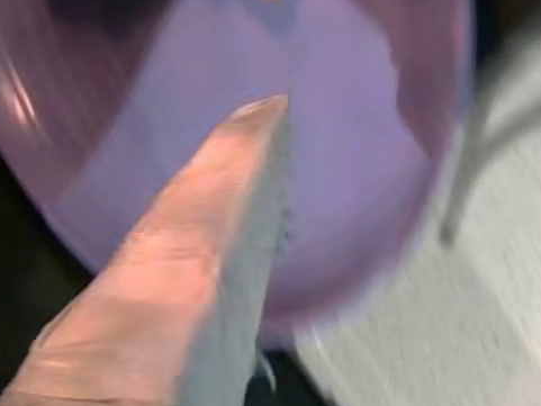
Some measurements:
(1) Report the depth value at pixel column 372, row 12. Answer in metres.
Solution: around 0.161 m
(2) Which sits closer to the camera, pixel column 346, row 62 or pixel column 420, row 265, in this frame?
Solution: pixel column 346, row 62
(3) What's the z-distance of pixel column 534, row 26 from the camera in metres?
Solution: around 0.206 m
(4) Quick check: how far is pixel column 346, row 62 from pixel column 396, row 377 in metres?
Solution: around 0.180 m
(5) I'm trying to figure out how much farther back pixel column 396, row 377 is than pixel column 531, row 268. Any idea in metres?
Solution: around 0.069 m
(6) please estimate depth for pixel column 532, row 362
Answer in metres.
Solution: around 0.254 m
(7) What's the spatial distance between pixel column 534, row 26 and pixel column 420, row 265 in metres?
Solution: around 0.105 m
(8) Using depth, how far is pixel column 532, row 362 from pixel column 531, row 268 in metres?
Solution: around 0.039 m
